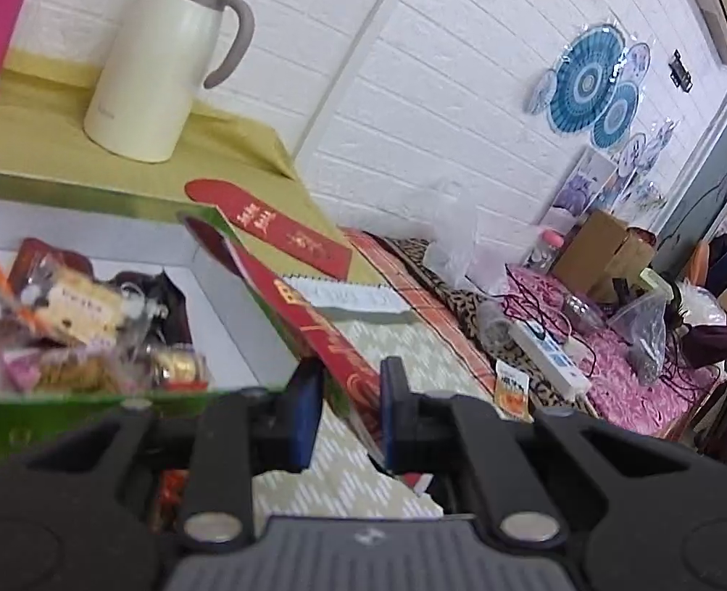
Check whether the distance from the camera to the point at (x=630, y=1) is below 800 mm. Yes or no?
No
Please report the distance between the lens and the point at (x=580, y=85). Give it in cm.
Approx. 119.3 cm
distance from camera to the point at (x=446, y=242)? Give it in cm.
Approx. 104.8 cm
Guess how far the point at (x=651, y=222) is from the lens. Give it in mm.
Approx. 2008 mm
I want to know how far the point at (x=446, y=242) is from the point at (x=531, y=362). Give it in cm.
Approx. 28.6 cm
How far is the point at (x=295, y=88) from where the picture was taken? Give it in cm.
Approx. 81.0 cm
